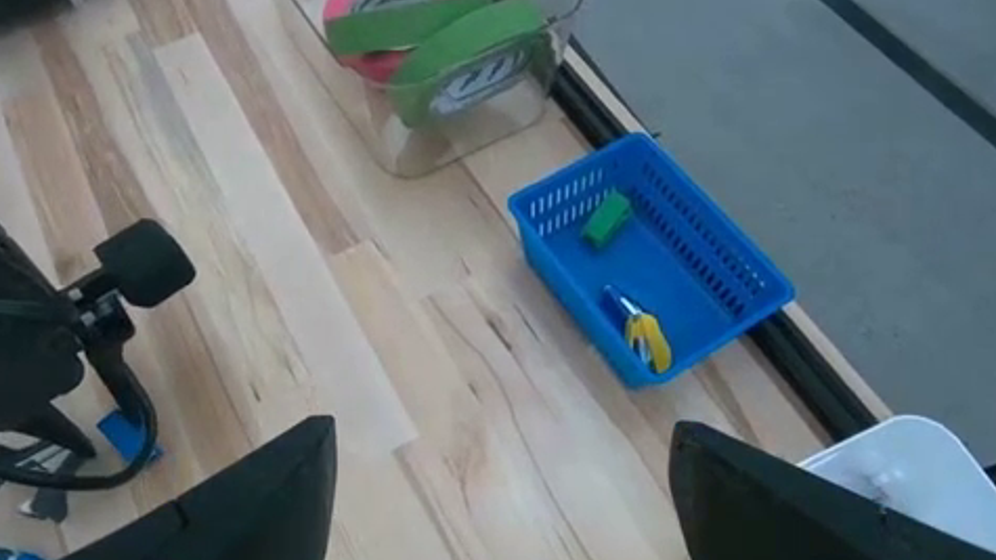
**Question:** To move the blue basket seen at (x=680, y=261) closer to the middle of the picture, which way would it have to go, right or left?
**Answer:** left

**Question:** Which image direction, right or left, takes a centred tool toward the blue basket seen at (x=680, y=261)?
**Answer:** right

